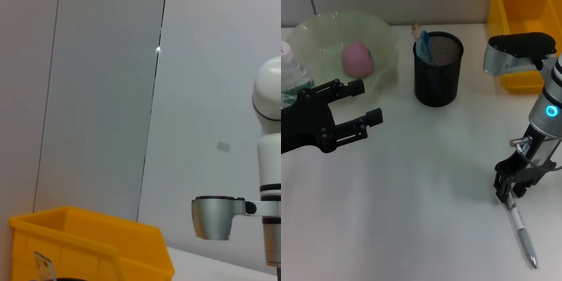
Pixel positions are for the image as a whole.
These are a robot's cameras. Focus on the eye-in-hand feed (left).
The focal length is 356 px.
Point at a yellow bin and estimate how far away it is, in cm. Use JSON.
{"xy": [93, 246], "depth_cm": 46.4}
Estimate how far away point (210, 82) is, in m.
0.884
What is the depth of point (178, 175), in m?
0.911
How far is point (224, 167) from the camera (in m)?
0.867
